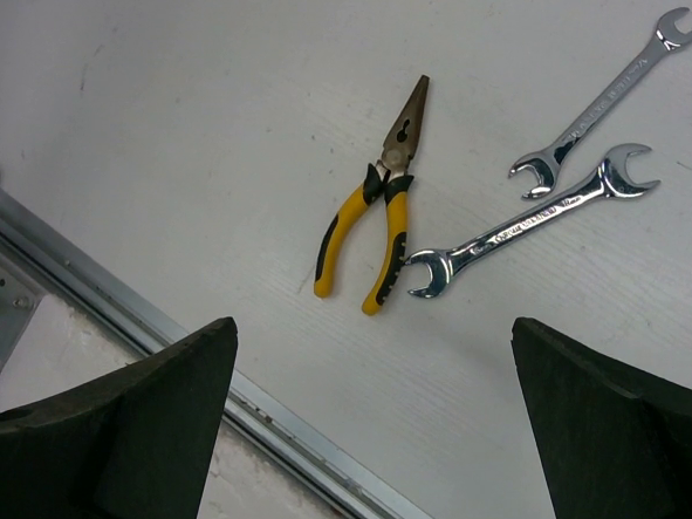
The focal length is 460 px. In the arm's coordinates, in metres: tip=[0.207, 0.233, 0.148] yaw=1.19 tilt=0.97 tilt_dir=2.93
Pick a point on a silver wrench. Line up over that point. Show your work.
Silver wrench: pixel (545, 162)
Where the gripper would land: (433, 320)
Gap right in the picture ≈ 0.075 m
Gap up in the picture ≈ 0.099 m
Picture right, in the arm's axes = (cos(yaw), sin(yaw)) = (cos(1.19), sin(1.19)) = (0.372, 0.928)
Picture up, in the arm's axes = (-sin(yaw), cos(yaw)) = (-0.928, 0.372)
Move = gap right · picture right + gap up · picture up = 0.075 · (0.372, 0.928) + 0.099 · (-0.928, 0.372) = (-0.064, 0.106) m
Target = tip + move = (0.207, 0.233) + (-0.064, 0.106) = (0.143, 0.339) m
Length of the move = √((-0.064)² + 0.106²) = 0.124 m
Already lined up (within 0.02 m)? 0.124 ≥ 0.02, so no
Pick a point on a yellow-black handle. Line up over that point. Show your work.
Yellow-black handle: pixel (397, 188)
Where the gripper would land: (433, 320)
Gap right in the picture ≈ -0.019 m
Gap up in the picture ≈ 0.086 m
Picture right, in the arm's axes = (cos(yaw), sin(yaw)) = (cos(1.19), sin(1.19)) = (0.372, 0.928)
Picture up, in the arm's axes = (-sin(yaw), cos(yaw)) = (-0.928, 0.372)
Move = gap right · picture right + gap up · picture up = -0.019 · (0.372, 0.928) + 0.086 · (-0.928, 0.372) = (-0.087, 0.014) m
Target = tip + move = (0.207, 0.233) + (-0.087, 0.014) = (0.120, 0.247) m
Length of the move = √((-0.087)² + 0.014²) = 0.088 m
Already lined up (within 0.02 m)? 0.088 ≥ 0.02, so no
